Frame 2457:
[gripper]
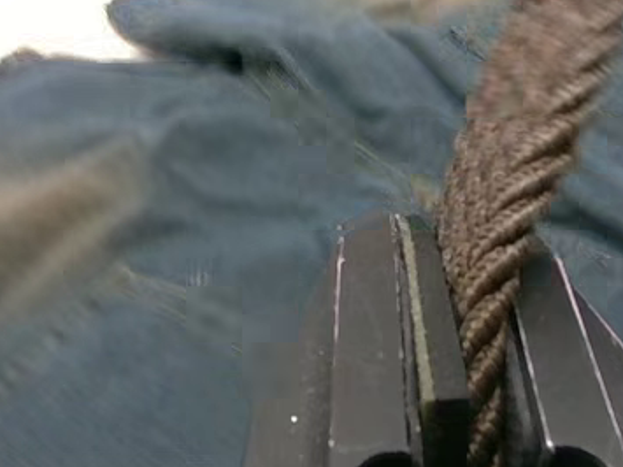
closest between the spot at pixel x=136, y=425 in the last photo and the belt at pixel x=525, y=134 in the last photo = belt at pixel x=525, y=134 in the last photo
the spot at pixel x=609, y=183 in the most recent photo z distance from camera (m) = 0.23
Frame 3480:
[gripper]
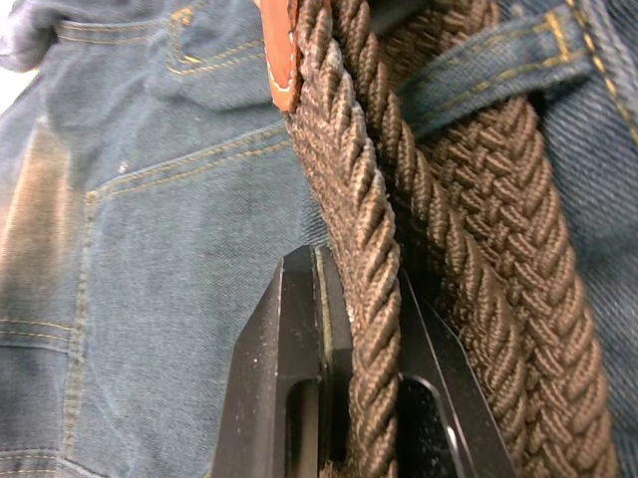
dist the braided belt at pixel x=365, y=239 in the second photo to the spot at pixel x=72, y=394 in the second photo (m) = 0.21
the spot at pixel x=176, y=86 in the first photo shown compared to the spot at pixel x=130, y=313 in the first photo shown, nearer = spot at pixel x=130, y=313 in the first photo shown
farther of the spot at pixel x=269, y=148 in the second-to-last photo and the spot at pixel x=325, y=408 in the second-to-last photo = spot at pixel x=269, y=148 in the second-to-last photo
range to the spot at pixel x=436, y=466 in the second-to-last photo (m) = 0.06
